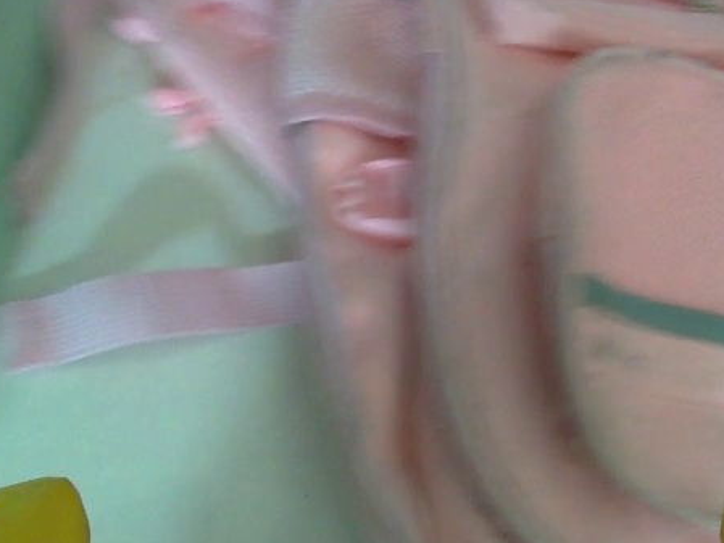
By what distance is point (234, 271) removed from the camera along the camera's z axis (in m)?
0.251

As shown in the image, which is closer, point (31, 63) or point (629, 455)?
point (629, 455)

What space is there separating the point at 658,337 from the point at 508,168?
74mm

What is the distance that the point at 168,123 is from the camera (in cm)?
26.7

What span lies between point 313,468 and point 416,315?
0.072m

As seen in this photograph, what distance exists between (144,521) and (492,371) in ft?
0.418

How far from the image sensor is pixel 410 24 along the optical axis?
263mm

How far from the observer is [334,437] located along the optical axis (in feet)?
0.782

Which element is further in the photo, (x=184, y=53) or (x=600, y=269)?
(x=184, y=53)

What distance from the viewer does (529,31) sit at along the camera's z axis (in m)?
0.237

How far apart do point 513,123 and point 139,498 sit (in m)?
0.182

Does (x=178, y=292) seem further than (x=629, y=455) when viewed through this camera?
Yes

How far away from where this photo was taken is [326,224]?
0.224 m

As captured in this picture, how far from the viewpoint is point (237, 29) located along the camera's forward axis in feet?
0.881

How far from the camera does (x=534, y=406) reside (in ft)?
0.599

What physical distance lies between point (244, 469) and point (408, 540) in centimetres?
7.2

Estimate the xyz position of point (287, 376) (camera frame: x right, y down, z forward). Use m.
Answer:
(-0.028, 0.040, 0.243)

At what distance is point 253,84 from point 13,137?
0.090 meters

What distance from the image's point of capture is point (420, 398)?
7.81 inches

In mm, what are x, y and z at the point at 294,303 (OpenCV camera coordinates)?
(-27, 13, 253)

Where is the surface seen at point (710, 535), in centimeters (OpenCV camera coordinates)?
(10.5, 8.0, 18.4)
